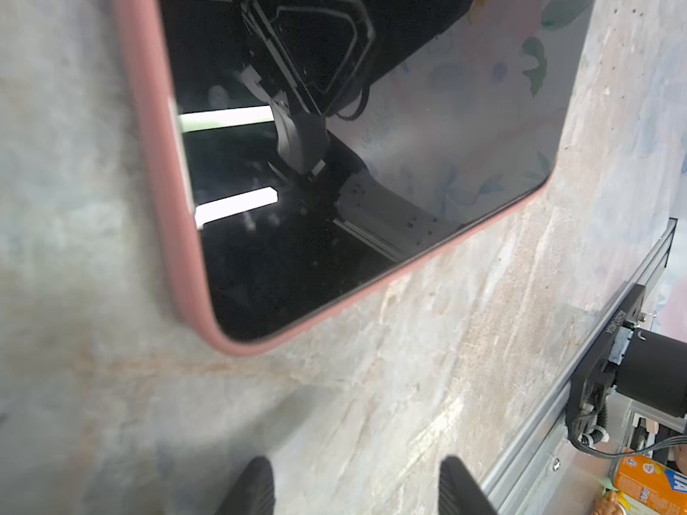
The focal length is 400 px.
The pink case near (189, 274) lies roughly 2.4 in from the fingertips.
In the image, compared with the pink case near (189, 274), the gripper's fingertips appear lower.
